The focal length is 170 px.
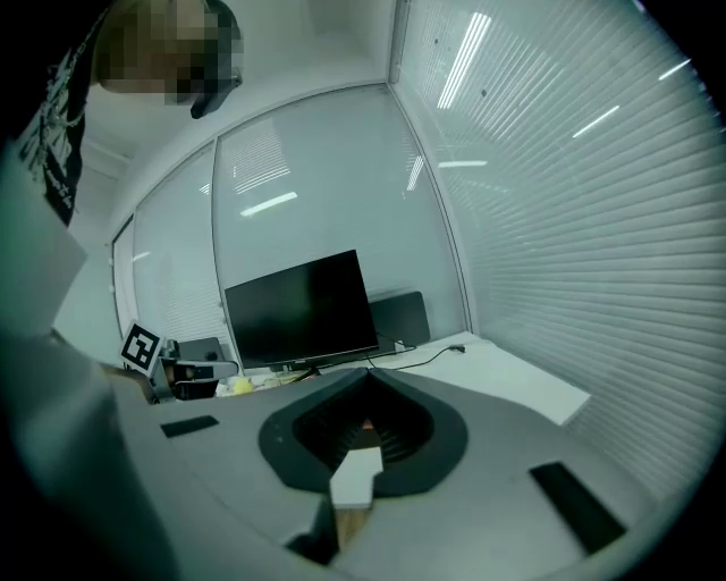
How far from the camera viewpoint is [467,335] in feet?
2.332

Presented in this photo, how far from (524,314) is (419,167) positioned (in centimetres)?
80.6

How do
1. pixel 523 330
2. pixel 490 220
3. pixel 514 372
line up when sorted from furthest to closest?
pixel 490 220 → pixel 523 330 → pixel 514 372

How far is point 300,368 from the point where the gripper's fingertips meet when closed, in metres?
0.790

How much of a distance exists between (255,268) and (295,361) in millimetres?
515

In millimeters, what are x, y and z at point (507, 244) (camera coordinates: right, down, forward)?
(441, -133, 440)

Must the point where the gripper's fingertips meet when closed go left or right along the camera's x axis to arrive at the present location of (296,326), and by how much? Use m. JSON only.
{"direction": "left", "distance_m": 0.257}

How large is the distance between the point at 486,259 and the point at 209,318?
1.428m

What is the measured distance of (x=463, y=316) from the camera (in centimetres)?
77.0

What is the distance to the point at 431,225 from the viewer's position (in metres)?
0.762

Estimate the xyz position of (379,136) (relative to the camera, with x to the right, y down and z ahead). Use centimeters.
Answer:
(7.0, -81.3, 75.1)

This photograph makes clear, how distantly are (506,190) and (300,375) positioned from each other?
1.029 meters

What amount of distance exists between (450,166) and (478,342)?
2.440 ft

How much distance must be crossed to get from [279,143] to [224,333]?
3.741 ft

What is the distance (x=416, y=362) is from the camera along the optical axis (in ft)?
2.038

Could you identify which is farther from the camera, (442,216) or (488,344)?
(442,216)

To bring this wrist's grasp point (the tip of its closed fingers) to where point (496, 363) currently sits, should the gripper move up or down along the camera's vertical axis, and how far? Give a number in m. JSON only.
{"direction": "down", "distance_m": 0.192}

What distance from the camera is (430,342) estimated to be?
75.8cm

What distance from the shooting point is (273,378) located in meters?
0.695

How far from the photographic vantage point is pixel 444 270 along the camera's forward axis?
767mm

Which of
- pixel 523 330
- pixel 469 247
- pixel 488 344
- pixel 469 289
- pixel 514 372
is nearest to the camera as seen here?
pixel 514 372

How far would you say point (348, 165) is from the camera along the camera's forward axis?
0.760 meters

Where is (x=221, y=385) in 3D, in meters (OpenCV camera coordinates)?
(-0.696, 0.473, 0.613)

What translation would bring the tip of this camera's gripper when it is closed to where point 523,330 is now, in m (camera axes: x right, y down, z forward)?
(0.512, 0.088, 0.324)

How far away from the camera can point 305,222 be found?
77.5cm

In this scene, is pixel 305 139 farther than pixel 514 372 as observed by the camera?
Yes
